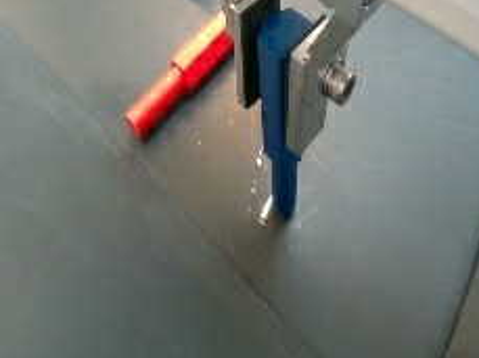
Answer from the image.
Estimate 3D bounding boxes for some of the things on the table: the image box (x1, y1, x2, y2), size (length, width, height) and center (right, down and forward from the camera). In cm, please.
red plastic peg: [126, 13, 234, 140]; [9.2, 2.0, 2.1]; [-4.1, -5.4, 24.3] cm

